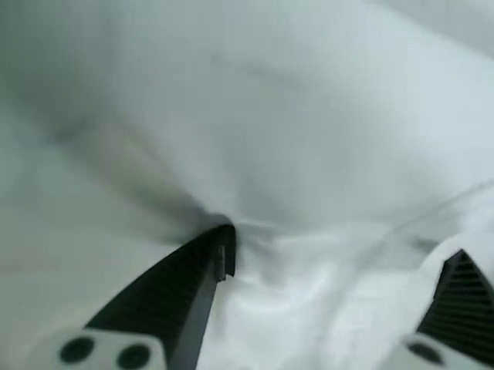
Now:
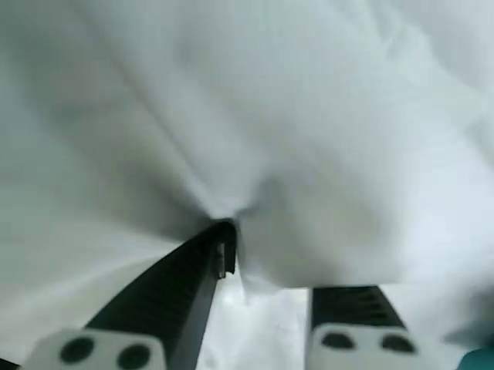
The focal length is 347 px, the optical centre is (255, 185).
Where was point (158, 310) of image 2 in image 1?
on the gripper
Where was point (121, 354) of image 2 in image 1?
on the gripper
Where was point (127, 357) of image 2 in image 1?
on the gripper
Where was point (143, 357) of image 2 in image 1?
on the gripper
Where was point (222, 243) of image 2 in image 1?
on the gripper
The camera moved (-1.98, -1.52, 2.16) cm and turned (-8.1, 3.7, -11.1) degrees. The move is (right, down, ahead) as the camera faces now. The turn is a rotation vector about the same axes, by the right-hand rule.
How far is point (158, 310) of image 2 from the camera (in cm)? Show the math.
In image 1: it moves with the camera, so can't triangulate
Depth by eye ≈ 8.7 cm
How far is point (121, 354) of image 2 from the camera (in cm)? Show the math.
In image 1: it moves with the camera, so can't triangulate
Depth by eye ≈ 7.1 cm
